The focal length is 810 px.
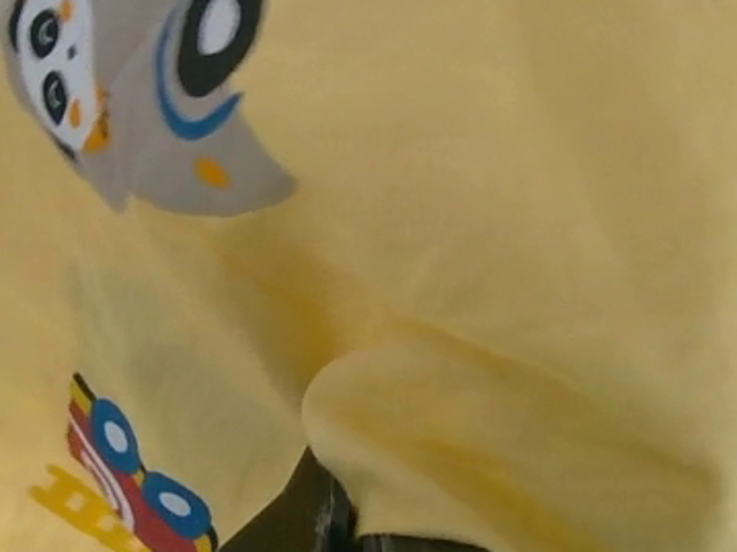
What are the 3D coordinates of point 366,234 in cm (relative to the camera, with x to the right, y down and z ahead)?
(0.0, -0.7, 15.1)

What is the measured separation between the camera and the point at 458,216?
0.149 metres

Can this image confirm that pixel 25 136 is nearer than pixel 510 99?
No

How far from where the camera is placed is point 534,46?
0.151 metres

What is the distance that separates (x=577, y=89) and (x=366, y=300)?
0.055 meters

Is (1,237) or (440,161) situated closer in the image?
(440,161)

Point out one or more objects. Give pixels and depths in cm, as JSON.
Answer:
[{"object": "yellow pillowcase", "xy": [557, 237], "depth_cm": 15.0}]

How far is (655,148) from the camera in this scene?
15.0 cm

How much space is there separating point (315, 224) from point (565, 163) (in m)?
0.048

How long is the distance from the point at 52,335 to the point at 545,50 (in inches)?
5.80

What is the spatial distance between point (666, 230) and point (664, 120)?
0.80 inches

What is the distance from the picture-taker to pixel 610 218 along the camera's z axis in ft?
0.496

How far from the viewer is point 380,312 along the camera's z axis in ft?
0.495

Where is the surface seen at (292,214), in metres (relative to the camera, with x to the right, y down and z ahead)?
(-0.015, -0.012, 0.156)

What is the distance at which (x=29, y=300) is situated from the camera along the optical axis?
0.710 feet

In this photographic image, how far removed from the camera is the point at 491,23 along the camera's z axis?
15.2 cm

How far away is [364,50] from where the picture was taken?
155 millimetres
